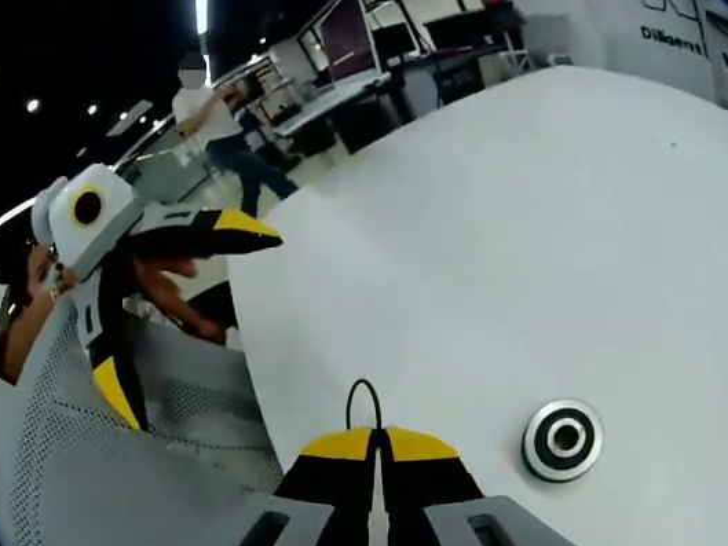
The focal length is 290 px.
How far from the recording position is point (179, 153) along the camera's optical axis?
4.124m

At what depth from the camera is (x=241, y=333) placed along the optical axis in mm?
281

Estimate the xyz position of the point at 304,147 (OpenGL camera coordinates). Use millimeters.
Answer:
(-718, 1497, -3208)

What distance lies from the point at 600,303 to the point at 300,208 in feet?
1.339

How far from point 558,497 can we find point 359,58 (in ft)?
2.488

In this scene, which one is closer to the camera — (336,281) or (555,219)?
(555,219)

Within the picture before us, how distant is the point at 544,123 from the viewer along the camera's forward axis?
34.8cm

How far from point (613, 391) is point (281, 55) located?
19.815 ft

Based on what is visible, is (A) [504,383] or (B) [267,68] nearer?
(A) [504,383]

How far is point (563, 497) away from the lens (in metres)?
0.084

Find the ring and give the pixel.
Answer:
(364, 400)

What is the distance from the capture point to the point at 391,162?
0.425 metres

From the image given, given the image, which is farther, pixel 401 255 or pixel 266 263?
pixel 266 263

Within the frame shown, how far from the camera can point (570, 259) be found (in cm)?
17.8

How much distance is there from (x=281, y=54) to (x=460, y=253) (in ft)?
19.346

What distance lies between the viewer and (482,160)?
32.8 centimetres

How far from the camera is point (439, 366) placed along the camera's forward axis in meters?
0.171

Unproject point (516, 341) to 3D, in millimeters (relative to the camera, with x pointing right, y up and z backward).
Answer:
(94, -42, -158)
